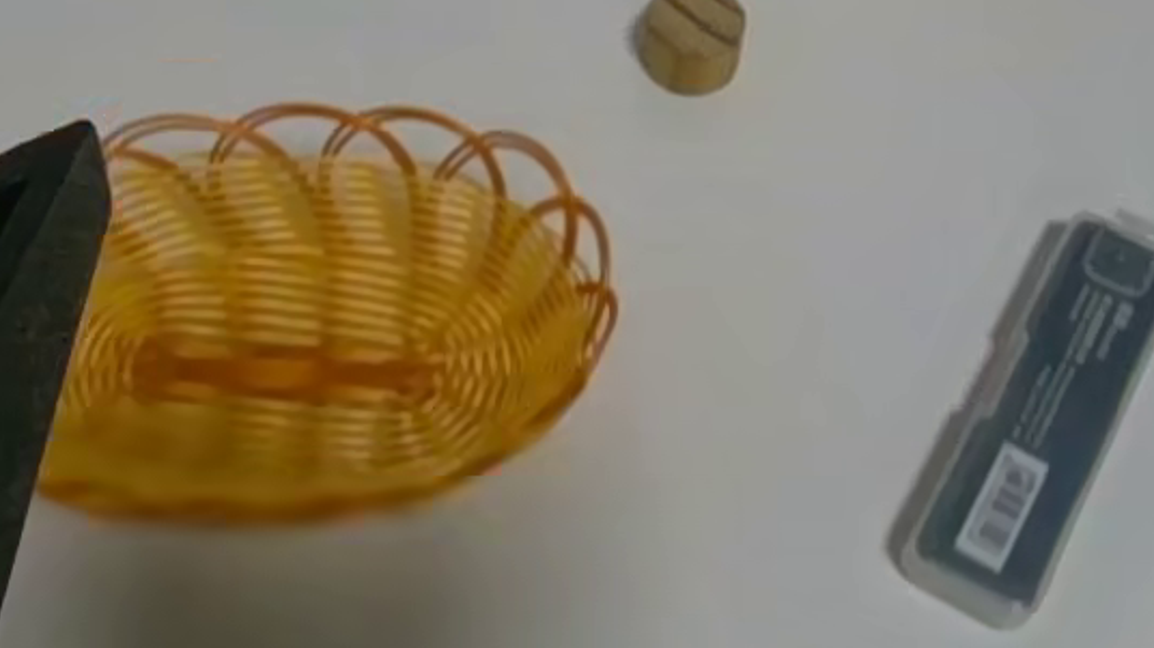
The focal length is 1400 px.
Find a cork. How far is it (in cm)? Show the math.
Position in the image: (687, 31)
Endpoints: (636, 37), (741, 37)
Size in pixels = 741 - 636 = 105 px
Actual size ~ 3.4 cm
Distance = focal length * actual size / size in pixels = 1400 * 3.4 / 105 = 45.3 cm
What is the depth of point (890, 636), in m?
0.36
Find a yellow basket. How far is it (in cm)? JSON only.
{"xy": [354, 317], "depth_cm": 39.9}
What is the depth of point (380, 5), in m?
0.48
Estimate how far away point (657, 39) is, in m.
0.45
